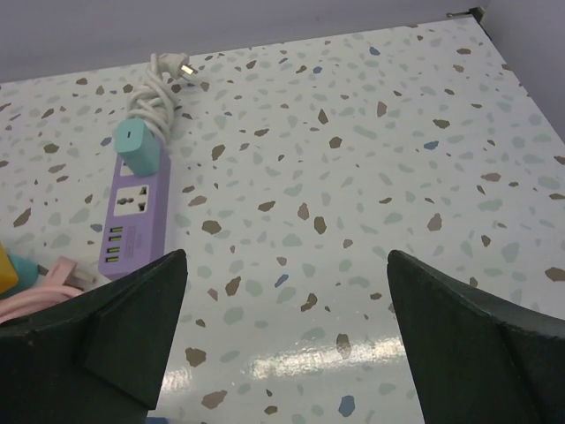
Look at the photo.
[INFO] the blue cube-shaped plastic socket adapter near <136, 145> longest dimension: 2 in
